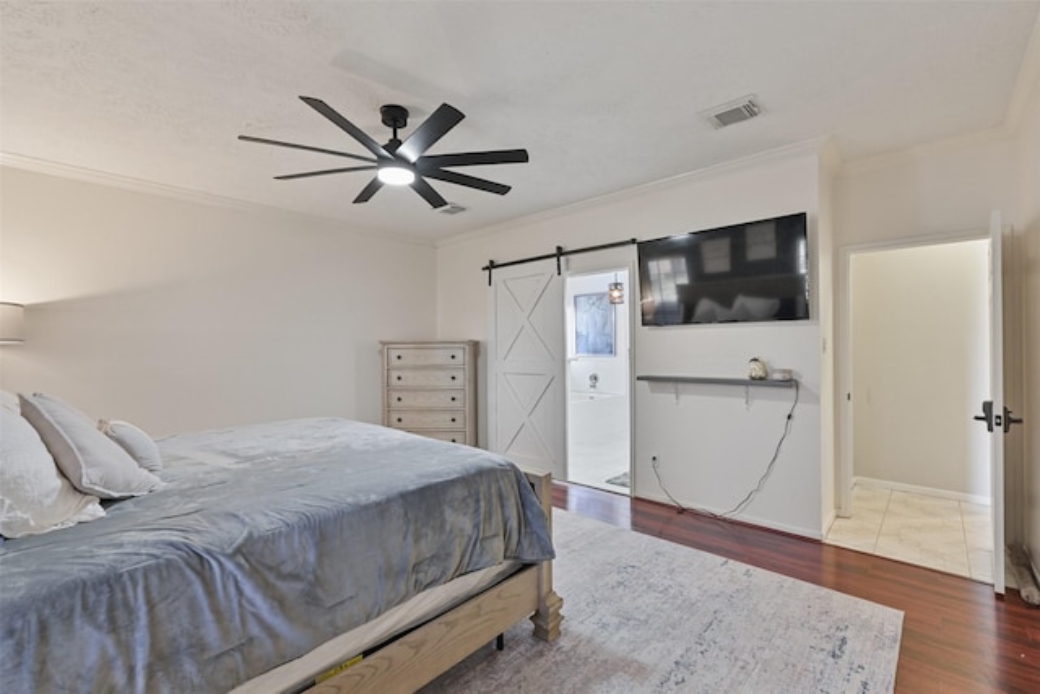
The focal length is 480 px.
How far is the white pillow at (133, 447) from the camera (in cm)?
200.2
